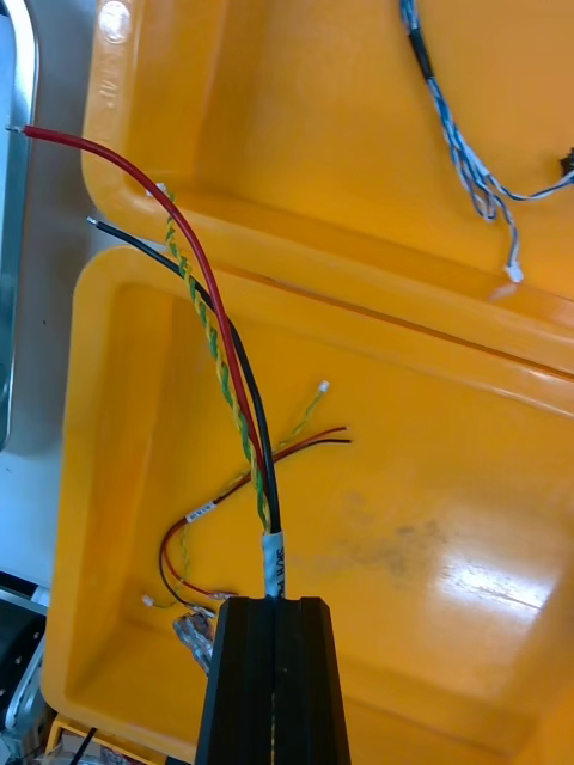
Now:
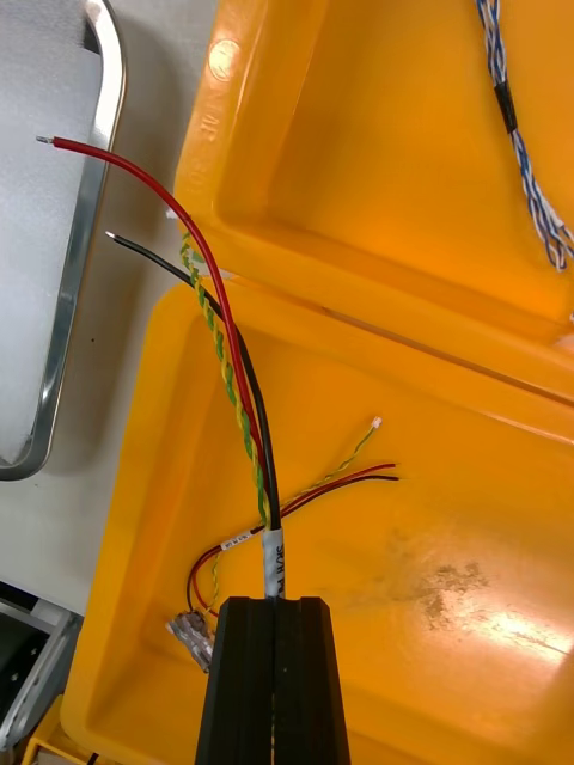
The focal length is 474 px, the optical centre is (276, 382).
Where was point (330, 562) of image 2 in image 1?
[293, 528]
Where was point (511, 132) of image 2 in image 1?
[427, 80]
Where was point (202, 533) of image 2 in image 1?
[168, 506]
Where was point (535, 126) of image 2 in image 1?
[452, 73]
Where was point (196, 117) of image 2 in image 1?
[94, 83]
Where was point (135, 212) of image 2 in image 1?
[71, 190]
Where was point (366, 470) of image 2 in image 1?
[318, 434]
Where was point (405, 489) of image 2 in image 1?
[359, 451]
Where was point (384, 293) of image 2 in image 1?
[295, 249]
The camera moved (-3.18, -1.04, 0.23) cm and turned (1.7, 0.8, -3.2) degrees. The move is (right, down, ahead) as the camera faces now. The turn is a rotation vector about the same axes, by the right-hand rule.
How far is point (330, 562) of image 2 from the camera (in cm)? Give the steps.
In image 1: (293, 528)
Lens distortion: small
Corrected for the turn = (293, 528) rotated by (-1.7, -0.8, 3.2) degrees = (278, 544)
Disparity in x = 278 − 330 = -52 px
Pixels from centre = 278 − 276 = 2 px
Depth = (focal length × move right − pixels from centre × move ahead) ÷ disparity = (474 × (-3.18) − 2 × 0.23) ÷ (-52) = (-1507.32 − 0.46) ÷ (-52) = -1507.78 ÷ (-52) = 29.0 cm
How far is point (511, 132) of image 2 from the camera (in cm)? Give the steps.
In image 1: (427, 80)
Lens distortion: small
Corrected for the turn = (427, 80) rotated by (-1.7, -0.8, 3.2) degrees = (433, 109)
Disparity in x = 433 − 511 = -78 px
Pixels from centre = 433 − 276 = 157 px
Depth = (focal length × move right − pixels from centre × move ahead) ÷ disparity = (474 × (-3.18) − 157 × 0.23) ÷ (-78) = (-1507.32 − 36.11) ÷ (-78) = -1543.43 ÷ (-78) = 19.8 cm
